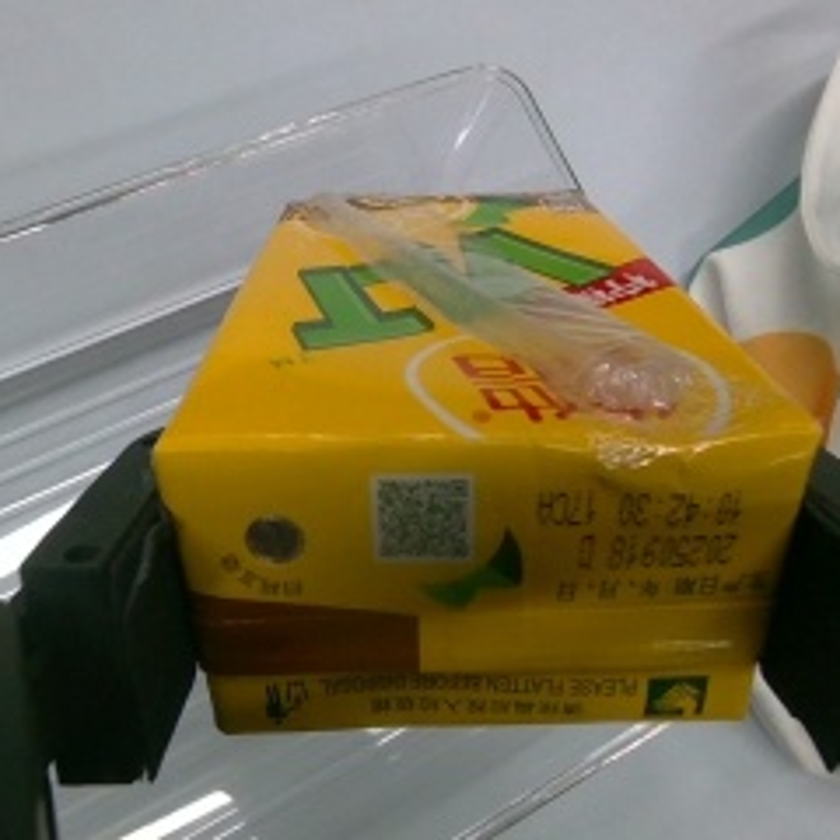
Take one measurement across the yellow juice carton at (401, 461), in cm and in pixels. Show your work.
Real span ≈ 6.3 cm
Edges: (159, 469), (813, 450)
Apparent span = √((813 - 159)² + (469 - 450)²) = 654 px
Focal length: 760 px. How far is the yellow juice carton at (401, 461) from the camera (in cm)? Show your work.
Distance from the camera = focal length · real span / apparent span = 760 · 6.3 / 654 = 7.3 cm
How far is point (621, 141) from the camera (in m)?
0.286
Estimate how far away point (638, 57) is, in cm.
29.5
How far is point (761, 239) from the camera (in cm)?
26.6
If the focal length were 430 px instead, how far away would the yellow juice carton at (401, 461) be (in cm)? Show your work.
Distance from the camera = focal length · real span / apparent span = 430 · 6.3 / 654 = 4.1 cm
